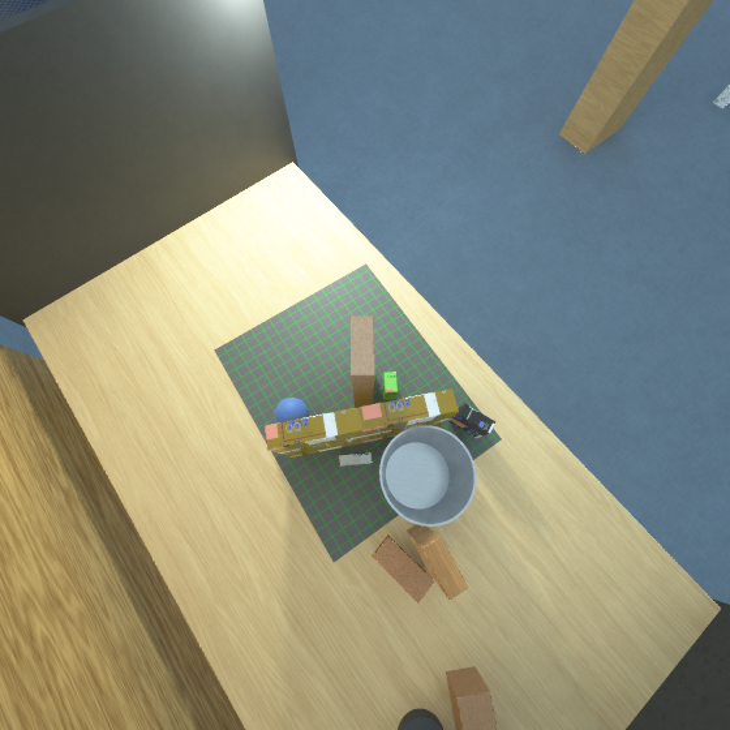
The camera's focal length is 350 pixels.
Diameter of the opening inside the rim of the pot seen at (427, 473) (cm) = 12.8 cm
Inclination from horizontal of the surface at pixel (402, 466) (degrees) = 0 degrees
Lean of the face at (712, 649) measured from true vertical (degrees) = 0 degrees
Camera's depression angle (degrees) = 72 degrees
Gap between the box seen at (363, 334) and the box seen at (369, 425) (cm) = 2.8 cm
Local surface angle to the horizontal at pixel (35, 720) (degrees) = 90 degrees
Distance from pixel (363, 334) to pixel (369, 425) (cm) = 11.9 cm
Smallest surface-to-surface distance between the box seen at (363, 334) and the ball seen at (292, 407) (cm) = 7.9 cm
